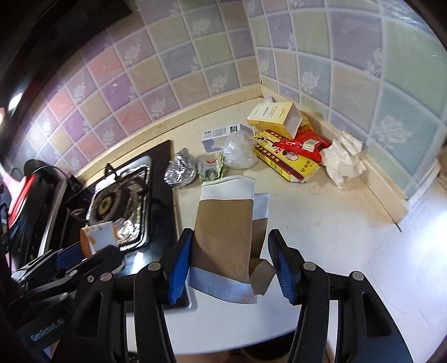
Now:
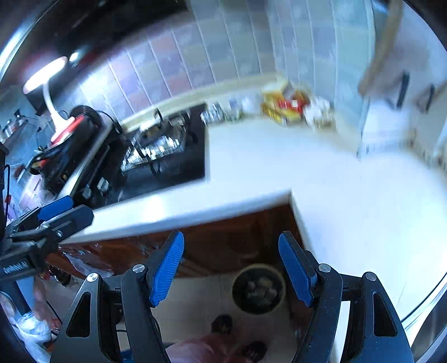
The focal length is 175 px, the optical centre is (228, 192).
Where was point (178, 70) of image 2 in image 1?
[130, 98]
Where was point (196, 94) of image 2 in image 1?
[157, 127]
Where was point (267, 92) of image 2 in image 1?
[258, 120]
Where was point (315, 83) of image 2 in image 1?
[333, 105]
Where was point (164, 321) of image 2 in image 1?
out of view
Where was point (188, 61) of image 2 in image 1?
[140, 84]
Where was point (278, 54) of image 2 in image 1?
[265, 59]
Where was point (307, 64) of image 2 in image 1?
[320, 74]
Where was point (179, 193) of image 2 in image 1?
hidden
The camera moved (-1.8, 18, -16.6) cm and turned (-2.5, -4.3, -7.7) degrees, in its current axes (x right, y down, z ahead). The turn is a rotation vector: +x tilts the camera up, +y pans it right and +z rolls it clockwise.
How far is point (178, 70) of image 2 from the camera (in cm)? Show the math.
Match in image 1: (130, 98)
Lens distortion: too large to triangulate
Depth by eye ≈ 59.7 cm
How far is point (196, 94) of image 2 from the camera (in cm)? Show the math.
Match in image 1: (157, 127)
Lens distortion: too large to triangulate
Depth by eye ≈ 68.8 cm
